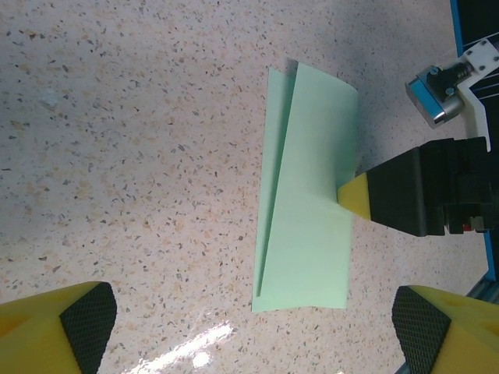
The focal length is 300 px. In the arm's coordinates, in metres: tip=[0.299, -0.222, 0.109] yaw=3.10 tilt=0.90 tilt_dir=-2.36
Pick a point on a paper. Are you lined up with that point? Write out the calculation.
Paper: pixel (302, 260)
Where the gripper would land if lowered vertically: (139, 267)
Offset right in the picture ~ 0.133 m
Offset up in the picture ~ -0.004 m
Picture right, in the arm's axes = (cos(yaw), sin(yaw)) = (cos(3.10), sin(3.10)) = (-0.999, 0.042)
Picture up, in the arm's axes = (-sin(yaw), cos(yaw)) = (-0.042, -0.999)
Move = offset right * picture right + offset up * picture up = 0.133 * (-0.999, 0.042) + (-0.004) * (-0.042, -0.999) = (-0.133, 0.010) m
Goal = tip + move = (0.299, -0.222) + (-0.133, 0.010) = (0.166, -0.212) m
Length of the move = sqrt((-0.133)**2 + 0.010**2) = 0.133 m
Lined up (within 0.02 m)? 0.133 >= 0.02, so no
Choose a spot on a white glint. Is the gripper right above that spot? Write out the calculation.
White glint: pixel (185, 350)
Where the gripper would land if lowered vertically: (139, 267)
Offset right in the picture ~ 0.030 m
Offset up in the picture ~ -0.051 m
Picture right, in the arm's axes = (cos(yaw), sin(yaw)) = (cos(3.10), sin(3.10)) = (-0.999, 0.042)
Picture up, in the arm's axes = (-sin(yaw), cos(yaw)) = (-0.042, -0.999)
Move = offset right * picture right + offset up * picture up = 0.030 * (-0.999, 0.042) + (-0.051) * (-0.042, -0.999) = (-0.028, 0.052) m
Goal = tip + move = (0.299, -0.222) + (-0.028, 0.052) = (0.271, -0.170) m
Length of the move = sqrt((-0.028)**2 + 0.052**2) = 0.059 m
Lined up (within 0.02 m)? 0.059 >= 0.02, so no
